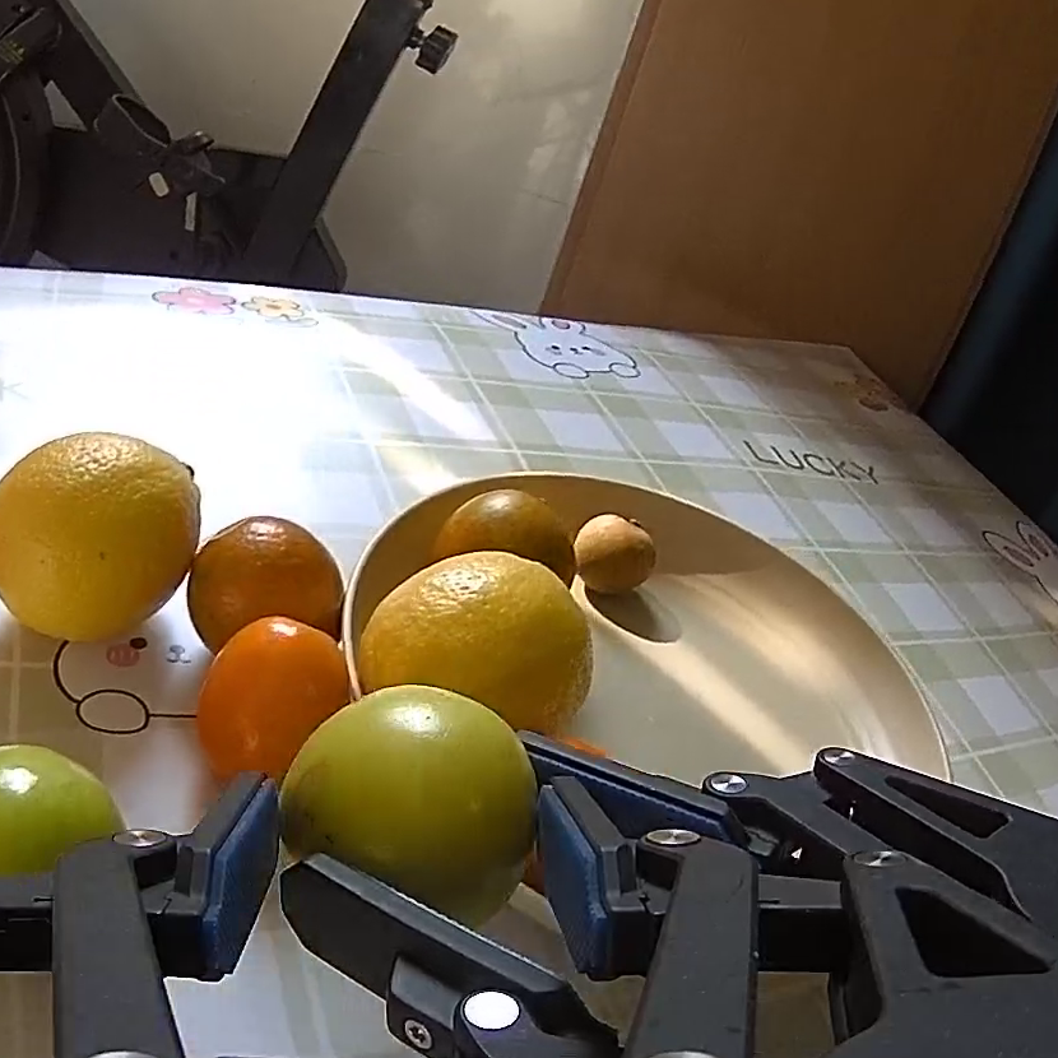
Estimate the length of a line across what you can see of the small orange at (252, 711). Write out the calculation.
True size ≈ 4.1 cm
Opposite edges: (208, 762), (323, 631)
Size in pixels = √((323 - 208)² + (762 - 631)²) = 174 px
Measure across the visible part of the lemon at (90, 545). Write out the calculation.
True size ≈ 5.2 cm
Opposite edges: (90, 434), (90, 640)
Size in pixels = 640 - 434 = 206 px
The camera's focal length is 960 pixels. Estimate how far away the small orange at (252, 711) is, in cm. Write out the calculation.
Depth = focal length × true size / size in pixels = 960 × 4.1 / 174 = 22.6 cm
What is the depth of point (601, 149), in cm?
60.6
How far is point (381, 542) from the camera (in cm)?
27.2
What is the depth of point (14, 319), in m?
0.38
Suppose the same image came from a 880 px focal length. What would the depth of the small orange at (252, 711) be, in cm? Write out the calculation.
Depth = focal length × true size / size in pixels = 880 × 4.1 / 174 = 20.7 cm
